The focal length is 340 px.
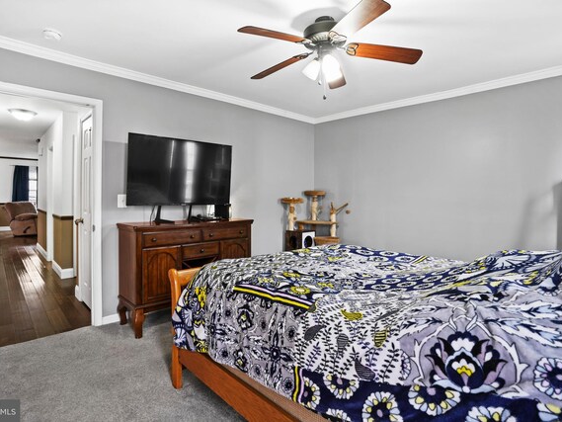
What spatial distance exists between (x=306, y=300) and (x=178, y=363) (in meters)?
1.20

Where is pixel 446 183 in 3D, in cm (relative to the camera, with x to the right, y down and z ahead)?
(190, -32, 396)

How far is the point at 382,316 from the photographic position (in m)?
1.22

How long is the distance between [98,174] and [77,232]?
155cm

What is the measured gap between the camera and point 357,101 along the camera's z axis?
14.1ft

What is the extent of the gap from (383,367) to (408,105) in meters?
3.82

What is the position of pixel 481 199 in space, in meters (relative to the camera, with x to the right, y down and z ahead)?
(2.15, -0.13, 3.72)

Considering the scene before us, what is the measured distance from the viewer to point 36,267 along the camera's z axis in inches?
216

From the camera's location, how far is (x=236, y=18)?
7.67ft

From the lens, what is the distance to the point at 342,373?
1175mm

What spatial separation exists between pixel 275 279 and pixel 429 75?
2880 mm

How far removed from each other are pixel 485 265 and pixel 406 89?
9.10ft

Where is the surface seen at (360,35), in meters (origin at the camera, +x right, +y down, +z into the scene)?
(0.61, -1.35, 2.62)

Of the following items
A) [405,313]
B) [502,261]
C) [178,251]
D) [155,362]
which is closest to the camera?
[405,313]

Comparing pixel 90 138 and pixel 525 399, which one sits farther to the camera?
pixel 90 138

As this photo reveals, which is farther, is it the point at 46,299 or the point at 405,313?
the point at 46,299

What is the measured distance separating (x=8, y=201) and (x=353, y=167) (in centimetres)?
1134

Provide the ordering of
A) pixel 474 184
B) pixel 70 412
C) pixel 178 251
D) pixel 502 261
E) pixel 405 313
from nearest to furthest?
pixel 405 313 < pixel 502 261 < pixel 70 412 < pixel 178 251 < pixel 474 184

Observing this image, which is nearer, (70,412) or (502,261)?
(502,261)

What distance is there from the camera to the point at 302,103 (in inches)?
173

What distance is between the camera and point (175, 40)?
2.63 meters

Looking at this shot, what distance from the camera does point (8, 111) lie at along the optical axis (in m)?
4.98

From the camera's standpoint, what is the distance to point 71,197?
4.69 m
